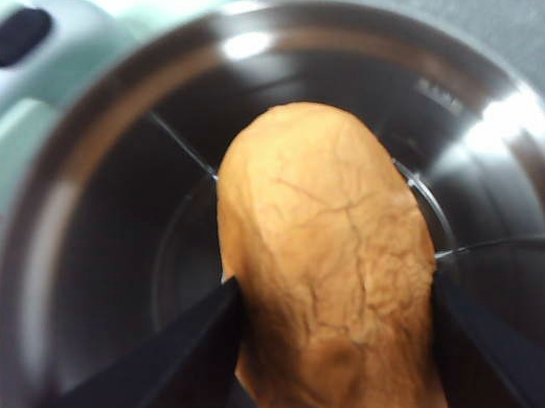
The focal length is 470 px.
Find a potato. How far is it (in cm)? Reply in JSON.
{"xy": [328, 252], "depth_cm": 9.8}
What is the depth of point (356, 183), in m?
0.105
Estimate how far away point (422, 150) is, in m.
0.154
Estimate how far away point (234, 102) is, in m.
0.147
